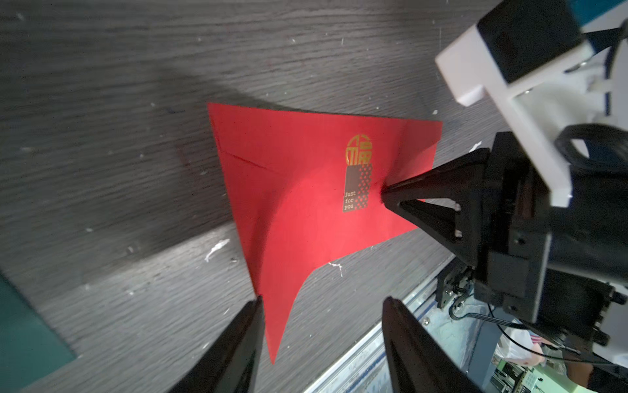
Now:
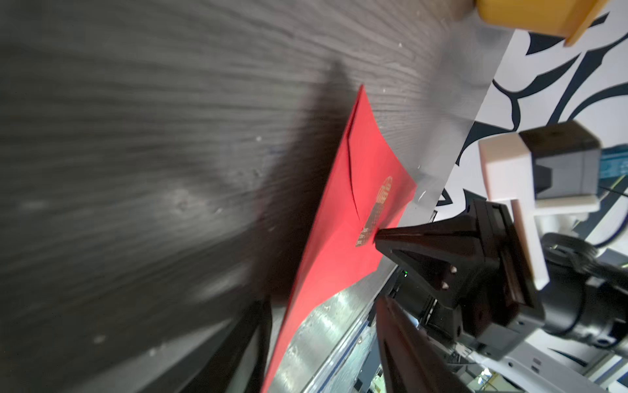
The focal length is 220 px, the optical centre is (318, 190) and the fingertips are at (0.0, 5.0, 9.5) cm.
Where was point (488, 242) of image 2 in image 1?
[495, 165]
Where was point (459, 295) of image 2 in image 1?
[479, 243]
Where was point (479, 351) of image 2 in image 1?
[505, 309]
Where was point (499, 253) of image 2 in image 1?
[517, 177]
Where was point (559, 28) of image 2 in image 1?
out of view
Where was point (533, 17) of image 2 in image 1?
out of view
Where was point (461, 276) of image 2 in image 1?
[469, 214]
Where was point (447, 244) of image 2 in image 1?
[445, 178]
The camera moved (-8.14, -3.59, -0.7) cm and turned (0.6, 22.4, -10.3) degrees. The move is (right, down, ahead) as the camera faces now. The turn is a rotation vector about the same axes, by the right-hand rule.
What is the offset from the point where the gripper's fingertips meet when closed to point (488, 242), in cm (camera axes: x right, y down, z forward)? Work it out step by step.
Match in image 1: (495, 165)
Lens distortion: small
With the camera's turn undone = (495, 165) rotated by (-0.6, -22.4, 10.3) degrees = (384, 191)
Disparity in x = 384 − 488 = -104 px
Pixels from centre = 384 − 318 = 66 px
Depth = (focal length × move right − pixels from centre × move ahead) ÷ disparity = (220 × (-8.14) − 66 × (-0.7)) ÷ (-104) = (-1790.8 − (-46.2)) ÷ (-104) = -1744.6 ÷ (-104) = 16.8 cm
Right of the camera ≈ 13.0 cm
Down from the camera ≈ 3.7 cm
From the fingertips = (right, down, depth) − fingertips = (13.0, 3.7, 16.8) − (0.0, 5.0, 9.5) = (13.0, -1.3, 7.3) cm
If I closed now, would that point be between the fingertips? no
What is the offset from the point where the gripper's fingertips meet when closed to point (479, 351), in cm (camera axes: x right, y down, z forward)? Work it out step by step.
Match in image 1: (505, 309)
Lens distortion: small
With the camera's turn undone = (505, 309) rotated by (-0.6, -22.4, 10.3) degrees = (372, 308)
Disparity in x = 372 − 479 = -107 px
Pixels from centre = 372 − 318 = 54 px
Depth = (focal length × move right − pixels from centre × move ahead) ÷ disparity = (220 × (-8.14) − 54 × (-0.7)) ÷ (-107) = (-1790.8 − (-37.8)) ÷ (-107) = -1753 ÷ (-107) = 16.4 cm
Right of the camera ≈ 12.1 cm
Down from the camera ≈ 11.3 cm
From the fingertips = (right, down, depth) − fingertips = (12.1, 11.3, 16.4) − (0.0, 5.0, 9.5) = (12.1, 6.3, 6.9) cm
If I closed now, would that point be between the fingertips? no
